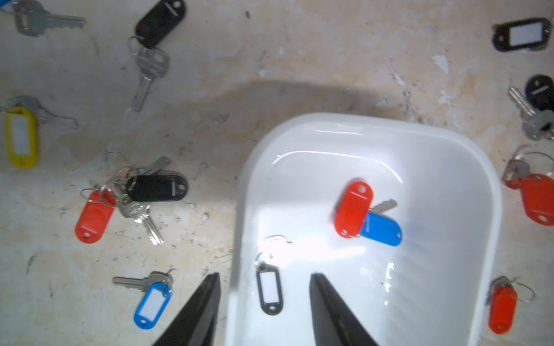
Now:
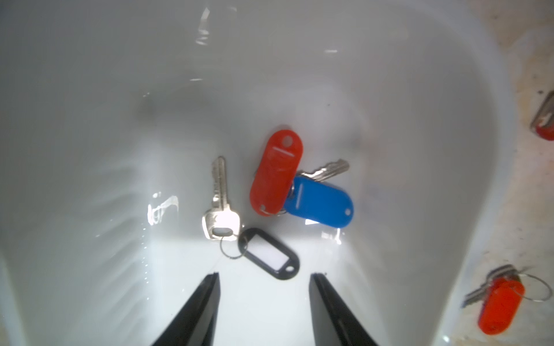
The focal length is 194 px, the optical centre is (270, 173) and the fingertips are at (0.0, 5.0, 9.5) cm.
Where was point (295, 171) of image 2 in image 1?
[367, 207]
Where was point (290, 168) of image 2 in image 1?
[364, 207]
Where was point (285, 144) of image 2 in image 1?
[360, 191]
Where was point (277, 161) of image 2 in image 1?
[354, 201]
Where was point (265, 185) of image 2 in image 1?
[346, 217]
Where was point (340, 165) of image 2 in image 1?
[391, 203]
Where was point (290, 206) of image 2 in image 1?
[363, 231]
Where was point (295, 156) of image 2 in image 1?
[368, 199]
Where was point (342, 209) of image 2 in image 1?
[394, 233]
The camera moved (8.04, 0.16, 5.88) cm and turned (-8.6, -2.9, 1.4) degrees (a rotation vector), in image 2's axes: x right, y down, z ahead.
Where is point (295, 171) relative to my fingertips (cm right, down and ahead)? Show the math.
Match in image 1: (367, 207)
Lens distortion: small
Corrected for the turn = (367, 207) rotated by (8.6, 2.9, -1.4) degrees = (379, 176)
Shift in x = 379 - 295 = 84 px
Pixels from centre = 379 - 270 = 109 px
Depth = (focal length * move right - pixels from centre * move ahead) / shift = (194 * 8.04 - 109 * 5.88) / 84 = (1559.76 - 640.92) / 84 = 918.84 / 84 = 10.9 cm
Right of the camera = (x - centre x) * depth / focal length = (295 - 270) * 10.9 / 194 = 1.4 cm
Down from the camera = (y - centre y) * depth / focal length = (171 - 173) * 10.9 / 194 = -0.1 cm
Offset = (right, down, depth) - fingertips = (1.4, -0.1, 10.9) - (0.0, 5.0, 9.5) = (1.4, -5.1, 1.4) cm
If I closed now, would that point be between the fingertips? no
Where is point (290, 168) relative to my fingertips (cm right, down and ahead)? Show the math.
Match in image 1: (364, 207)
Lens distortion: small
Corrected for the turn = (364, 207) rotated by (8.6, 2.9, -1.4) degrees = (375, 176)
Shift in x = 375 - 290 = 85 px
Pixels from centre = 375 - 270 = 105 px
Depth = (focal length * move right - pixels from centre * move ahead) / shift = (194 * 8.04 - 105 * 5.88) / 85 = (1559.76 - 617.4) / 85 = 942.36 / 85 = 11.1 cm
Right of the camera = (x - centre x) * depth / focal length = (290 - 270) * 11.1 / 194 = 1.1 cm
Down from the camera = (y - centre y) * depth / focal length = (168 - 173) * 11.1 / 194 = -0.3 cm
Offset = (right, down, depth) - fingertips = (1.1, -0.3, 11.1) - (0.0, 5.0, 9.5) = (1.1, -5.3, 1.6) cm
If I closed now, would that point be between the fingertips? no
